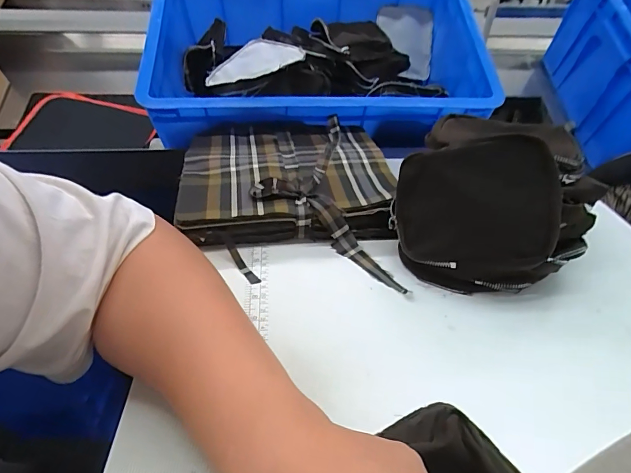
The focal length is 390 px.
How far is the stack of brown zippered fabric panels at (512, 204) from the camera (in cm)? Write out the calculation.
Opposite edges: (396, 190), (607, 188)
Actual size ≈ 19.8 cm
Apparent size = √((607 - 396)² + (190 - 188)²) = 211 px
Depth = focal length · actual size / apparent size = 390 · 19.8 / 211 = 36.6 cm
